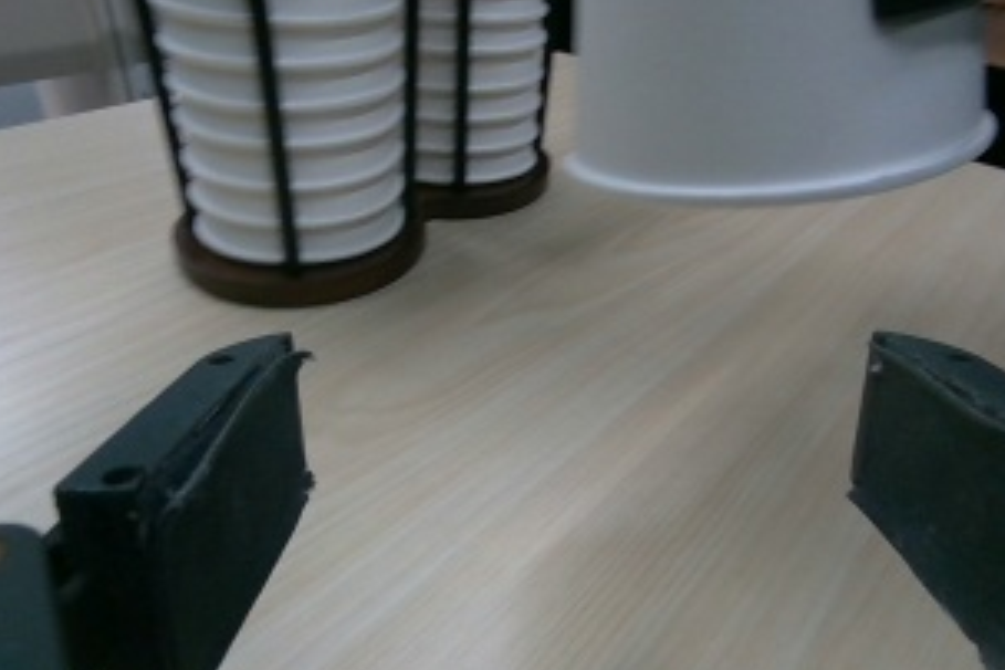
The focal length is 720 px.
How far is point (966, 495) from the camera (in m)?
0.078
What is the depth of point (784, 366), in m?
0.265
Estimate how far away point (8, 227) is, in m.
0.318
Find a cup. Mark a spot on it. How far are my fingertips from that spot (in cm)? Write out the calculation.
Where the fingertips would meet: at (585, 367), depth: about 11.4 cm
Cup: at (764, 97), depth: about 12.2 cm
Forward = object depth - fingertip depth = 12.2 - 11.4 = 0.8 cm
Right of the fingertips: about 3.1 cm
Down from the fingertips: about -4.5 cm
Distance = sqrt(forward^2 + right^2 + down^2) = sqrt(0.8^2 + 3.1^2 + (-4.5)^2) = 5.5 cm
